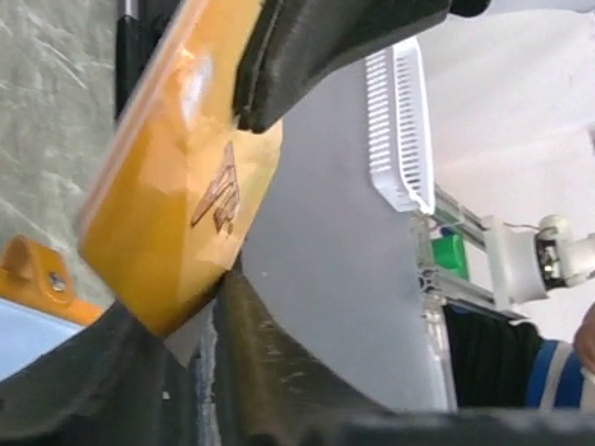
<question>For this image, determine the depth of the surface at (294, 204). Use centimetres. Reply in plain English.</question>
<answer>The depth of the surface at (294, 204) is 58.0 centimetres.</answer>
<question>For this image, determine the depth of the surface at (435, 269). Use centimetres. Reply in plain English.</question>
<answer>The depth of the surface at (435, 269) is 83.5 centimetres.</answer>
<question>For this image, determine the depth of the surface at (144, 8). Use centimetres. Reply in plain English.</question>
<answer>The depth of the surface at (144, 8) is 43.6 centimetres.</answer>
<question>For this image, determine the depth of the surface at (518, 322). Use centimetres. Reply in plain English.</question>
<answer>The depth of the surface at (518, 322) is 124.7 centimetres.</answer>
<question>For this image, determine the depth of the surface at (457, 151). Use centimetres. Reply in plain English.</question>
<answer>The depth of the surface at (457, 151) is 240.4 centimetres.</answer>
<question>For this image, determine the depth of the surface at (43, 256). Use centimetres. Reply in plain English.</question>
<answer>The depth of the surface at (43, 256) is 27.6 centimetres.</answer>
